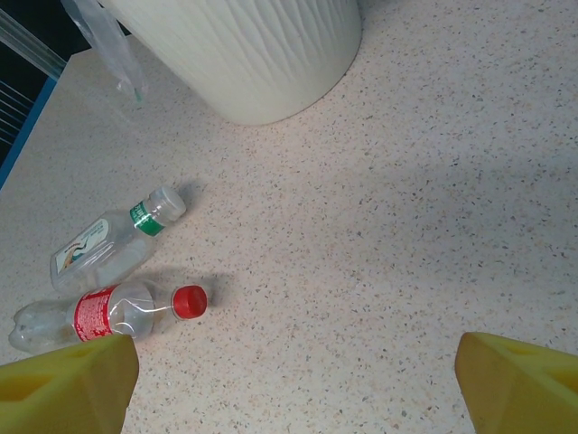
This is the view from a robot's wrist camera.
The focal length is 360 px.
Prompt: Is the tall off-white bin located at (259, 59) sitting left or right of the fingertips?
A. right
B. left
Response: B

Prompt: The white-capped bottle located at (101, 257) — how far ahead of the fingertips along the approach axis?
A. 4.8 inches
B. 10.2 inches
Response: B

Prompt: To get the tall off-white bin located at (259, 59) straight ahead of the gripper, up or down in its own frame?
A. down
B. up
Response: B

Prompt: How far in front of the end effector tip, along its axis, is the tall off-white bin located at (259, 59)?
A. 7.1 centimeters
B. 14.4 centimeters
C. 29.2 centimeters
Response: C

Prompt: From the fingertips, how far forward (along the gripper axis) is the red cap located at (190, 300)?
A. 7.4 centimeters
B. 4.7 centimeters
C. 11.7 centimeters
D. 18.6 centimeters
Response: D

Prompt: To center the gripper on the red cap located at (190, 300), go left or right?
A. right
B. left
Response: B

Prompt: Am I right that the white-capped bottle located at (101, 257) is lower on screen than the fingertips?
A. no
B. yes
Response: A

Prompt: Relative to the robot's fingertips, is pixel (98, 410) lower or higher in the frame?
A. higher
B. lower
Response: B

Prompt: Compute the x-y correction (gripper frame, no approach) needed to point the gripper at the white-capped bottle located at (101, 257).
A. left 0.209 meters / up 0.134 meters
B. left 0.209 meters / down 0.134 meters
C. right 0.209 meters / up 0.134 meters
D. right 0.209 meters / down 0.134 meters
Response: B

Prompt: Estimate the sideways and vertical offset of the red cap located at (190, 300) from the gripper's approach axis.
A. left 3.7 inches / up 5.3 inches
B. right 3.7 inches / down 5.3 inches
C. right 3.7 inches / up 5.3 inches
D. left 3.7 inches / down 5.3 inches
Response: D

